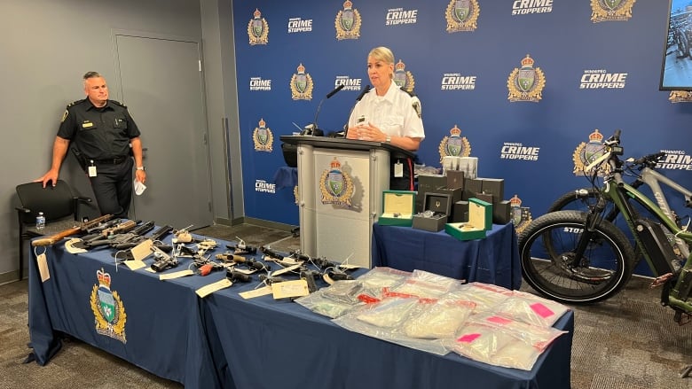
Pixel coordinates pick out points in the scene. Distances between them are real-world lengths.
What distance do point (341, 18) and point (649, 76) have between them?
278cm

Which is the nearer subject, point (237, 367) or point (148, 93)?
point (237, 367)

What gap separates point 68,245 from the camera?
271 cm

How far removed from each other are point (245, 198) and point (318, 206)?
2970mm

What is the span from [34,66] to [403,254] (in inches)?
142

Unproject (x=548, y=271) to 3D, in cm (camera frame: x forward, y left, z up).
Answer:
(412, -168, -64)

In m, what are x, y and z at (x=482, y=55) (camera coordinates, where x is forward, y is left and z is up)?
(4.32, -1.19, 1.21)

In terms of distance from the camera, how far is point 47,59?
4336 mm

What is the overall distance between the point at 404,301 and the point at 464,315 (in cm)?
23

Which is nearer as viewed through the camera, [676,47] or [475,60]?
[676,47]

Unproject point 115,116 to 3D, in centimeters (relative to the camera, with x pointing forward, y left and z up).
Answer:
(452, 210, 71)

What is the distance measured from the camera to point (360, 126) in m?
3.36

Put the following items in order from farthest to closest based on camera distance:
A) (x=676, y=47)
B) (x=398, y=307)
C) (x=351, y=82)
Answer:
(x=351, y=82) → (x=676, y=47) → (x=398, y=307)

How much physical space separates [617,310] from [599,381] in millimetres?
1044

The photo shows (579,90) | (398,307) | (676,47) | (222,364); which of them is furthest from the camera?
(579,90)

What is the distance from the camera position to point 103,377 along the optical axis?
107 inches

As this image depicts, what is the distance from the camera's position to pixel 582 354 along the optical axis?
292 cm

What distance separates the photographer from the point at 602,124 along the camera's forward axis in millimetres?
3939

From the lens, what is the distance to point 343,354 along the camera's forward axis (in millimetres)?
1750

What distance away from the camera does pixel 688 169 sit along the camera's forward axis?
3.69 meters

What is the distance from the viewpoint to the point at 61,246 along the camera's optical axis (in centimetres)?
275

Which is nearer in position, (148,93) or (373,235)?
(373,235)

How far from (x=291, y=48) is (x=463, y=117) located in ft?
6.75
